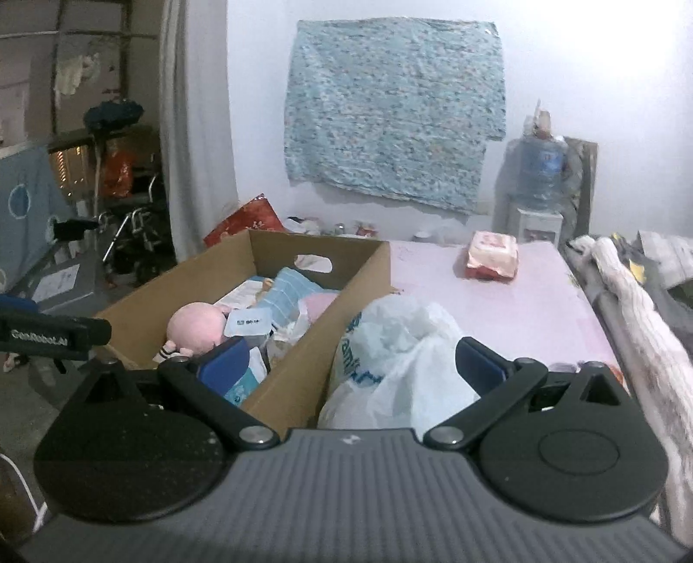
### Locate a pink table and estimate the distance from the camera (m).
(541, 312), 0.497 metres

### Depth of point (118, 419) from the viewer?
Point (118, 419) has a depth from the camera of 0.050 metres.

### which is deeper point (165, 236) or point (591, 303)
Of point (165, 236) and point (591, 303), the one sitting further away is point (165, 236).

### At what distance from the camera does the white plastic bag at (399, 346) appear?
The camera sees the white plastic bag at (399, 346) at a depth of 0.280 metres.

